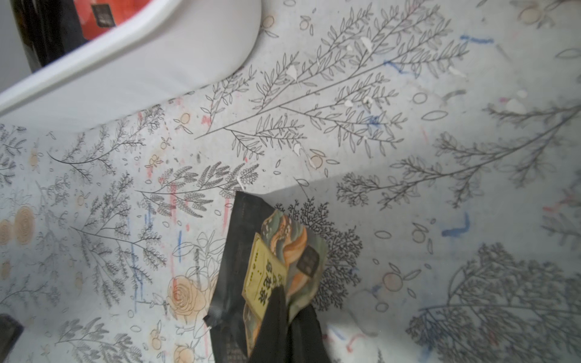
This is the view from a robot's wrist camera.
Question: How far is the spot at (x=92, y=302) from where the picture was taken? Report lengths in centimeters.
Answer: 17.7 centimeters.

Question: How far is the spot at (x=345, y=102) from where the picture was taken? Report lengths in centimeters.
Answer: 11.9 centimeters.

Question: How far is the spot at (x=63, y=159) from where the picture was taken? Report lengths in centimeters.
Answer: 20.3 centimeters.

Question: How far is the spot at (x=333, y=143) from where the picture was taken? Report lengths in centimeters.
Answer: 12.0 centimeters.

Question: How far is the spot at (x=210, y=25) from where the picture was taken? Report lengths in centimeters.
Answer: 9.4 centimeters.

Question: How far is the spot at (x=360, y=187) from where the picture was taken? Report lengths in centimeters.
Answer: 11.3 centimeters.

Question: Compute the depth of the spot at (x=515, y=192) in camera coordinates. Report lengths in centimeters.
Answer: 9.3 centimeters.

